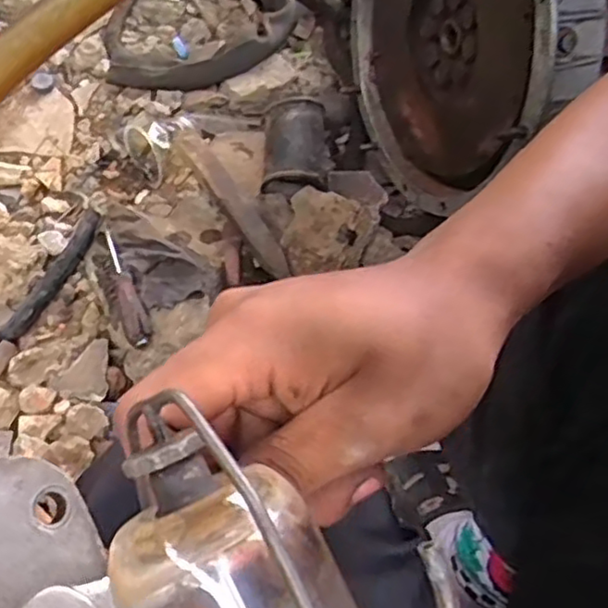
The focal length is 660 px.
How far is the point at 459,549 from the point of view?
0.603 metres

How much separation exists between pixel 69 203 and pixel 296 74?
1.206 feet

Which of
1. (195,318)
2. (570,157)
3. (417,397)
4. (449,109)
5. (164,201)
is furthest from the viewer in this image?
(164,201)

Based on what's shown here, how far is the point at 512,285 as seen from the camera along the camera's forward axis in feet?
0.765

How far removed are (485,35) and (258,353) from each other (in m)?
0.543

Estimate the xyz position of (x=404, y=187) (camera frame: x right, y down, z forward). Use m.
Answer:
(0.117, -0.140, 0.794)

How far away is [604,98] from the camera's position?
28.9 centimetres

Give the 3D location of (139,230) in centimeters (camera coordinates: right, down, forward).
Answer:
(-20.7, -9.2, 80.4)

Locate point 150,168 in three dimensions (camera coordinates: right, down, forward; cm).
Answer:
(-21.3, -18.8, 88.2)

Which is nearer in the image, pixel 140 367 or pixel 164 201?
pixel 140 367

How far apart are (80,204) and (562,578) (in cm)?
67.6

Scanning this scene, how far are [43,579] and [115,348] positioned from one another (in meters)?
0.604

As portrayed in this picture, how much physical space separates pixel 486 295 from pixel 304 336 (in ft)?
0.224

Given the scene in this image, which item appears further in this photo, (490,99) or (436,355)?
(490,99)

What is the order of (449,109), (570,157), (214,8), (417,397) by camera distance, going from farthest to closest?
(214,8)
(449,109)
(570,157)
(417,397)

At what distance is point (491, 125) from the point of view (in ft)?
2.104

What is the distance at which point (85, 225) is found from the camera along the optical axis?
79.4cm

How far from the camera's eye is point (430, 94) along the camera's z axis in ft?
2.409

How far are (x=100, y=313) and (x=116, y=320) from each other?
3.0cm

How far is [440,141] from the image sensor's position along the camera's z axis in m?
0.724

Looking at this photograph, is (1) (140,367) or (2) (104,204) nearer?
(1) (140,367)

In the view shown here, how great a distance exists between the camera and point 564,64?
1.786ft

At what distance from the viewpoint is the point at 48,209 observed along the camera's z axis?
2.700ft
